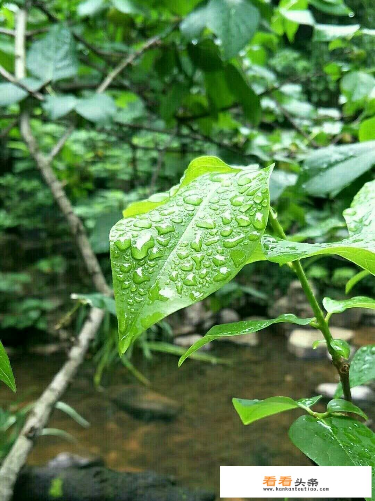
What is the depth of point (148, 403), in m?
1.57
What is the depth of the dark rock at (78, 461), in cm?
111.8
